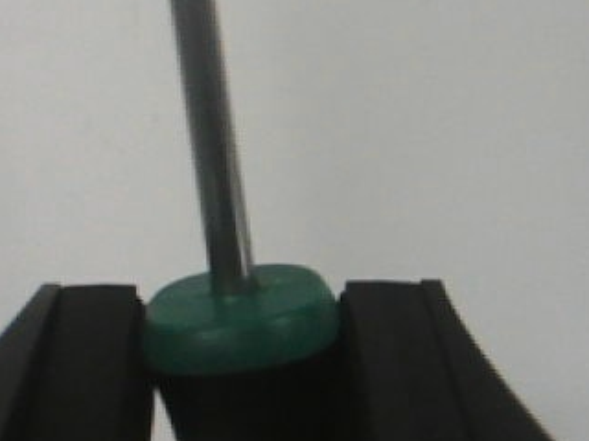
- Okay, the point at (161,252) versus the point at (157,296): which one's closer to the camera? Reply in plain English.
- the point at (157,296)
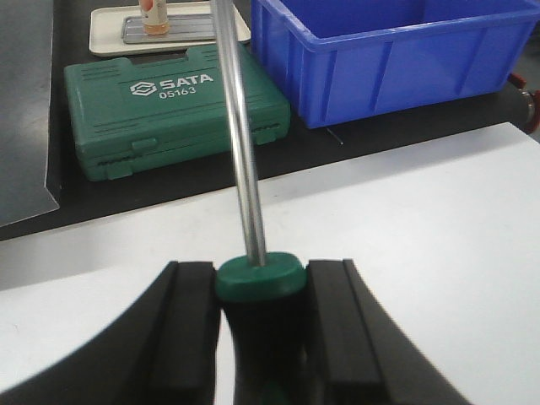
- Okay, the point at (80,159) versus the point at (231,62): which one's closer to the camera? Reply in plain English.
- the point at (231,62)
